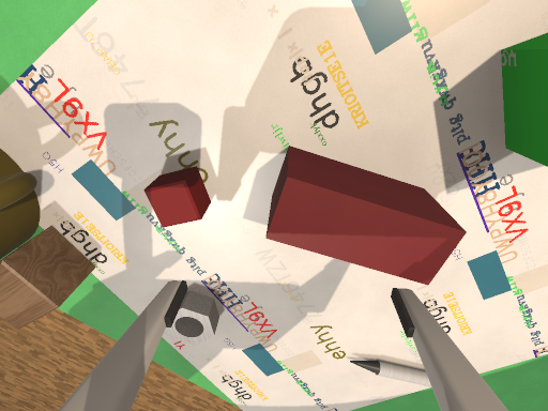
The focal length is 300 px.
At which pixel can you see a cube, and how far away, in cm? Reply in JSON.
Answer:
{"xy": [179, 197], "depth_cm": 15.5}

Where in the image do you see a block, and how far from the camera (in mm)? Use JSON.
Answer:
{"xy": [360, 217], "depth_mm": 129}

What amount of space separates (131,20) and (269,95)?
0.07 meters

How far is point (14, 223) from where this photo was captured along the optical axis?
174 mm

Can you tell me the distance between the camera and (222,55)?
0.14 m

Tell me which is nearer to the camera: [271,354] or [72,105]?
[72,105]

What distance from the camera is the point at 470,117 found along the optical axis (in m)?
0.15

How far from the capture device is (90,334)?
1182 mm

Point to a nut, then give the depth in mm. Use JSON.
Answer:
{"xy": [189, 325], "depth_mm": 221}

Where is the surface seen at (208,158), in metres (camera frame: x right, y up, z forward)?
(-0.037, 0.026, 0.170)

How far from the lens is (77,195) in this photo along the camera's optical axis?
0.608 ft

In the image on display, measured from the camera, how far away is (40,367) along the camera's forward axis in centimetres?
130.0

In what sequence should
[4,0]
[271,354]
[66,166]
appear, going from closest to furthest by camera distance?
[4,0] < [66,166] < [271,354]

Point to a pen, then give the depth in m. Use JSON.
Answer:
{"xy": [395, 371], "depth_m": 0.229}

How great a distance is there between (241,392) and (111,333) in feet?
0.40

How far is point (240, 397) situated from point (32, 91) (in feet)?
0.91

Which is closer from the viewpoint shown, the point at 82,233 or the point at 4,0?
the point at 4,0

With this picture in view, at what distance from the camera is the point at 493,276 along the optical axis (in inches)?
7.68

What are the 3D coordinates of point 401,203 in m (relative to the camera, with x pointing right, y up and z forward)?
(0.058, 0.001, 0.135)

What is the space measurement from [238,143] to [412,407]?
0.895 feet

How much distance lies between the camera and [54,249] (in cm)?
18.9
